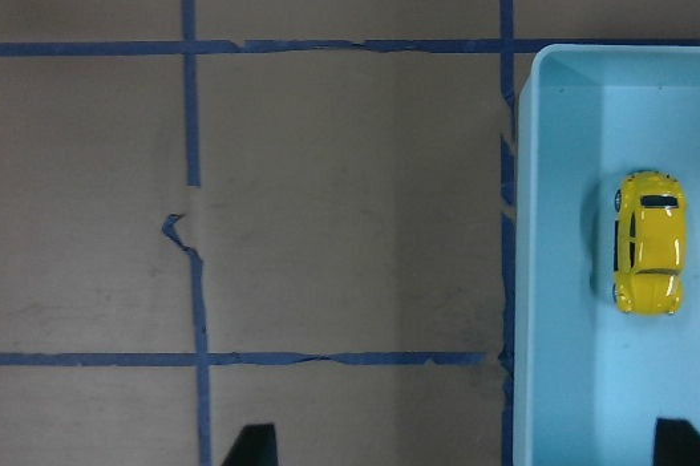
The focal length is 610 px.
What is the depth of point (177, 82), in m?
0.46
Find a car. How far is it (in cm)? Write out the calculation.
Position in the image: (650, 205)
Edges: (648, 314), (651, 170)
Apparent size = sqrt((651 - 648)^2 + (314 - 170)^2) = 144 px
Physical size ≈ 10.4 cm
Distance from the camera = focal length * physical size / apparent size = 610 * 10.4 / 144 = 44.1 cm
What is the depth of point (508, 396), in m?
0.48
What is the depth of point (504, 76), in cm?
45.8
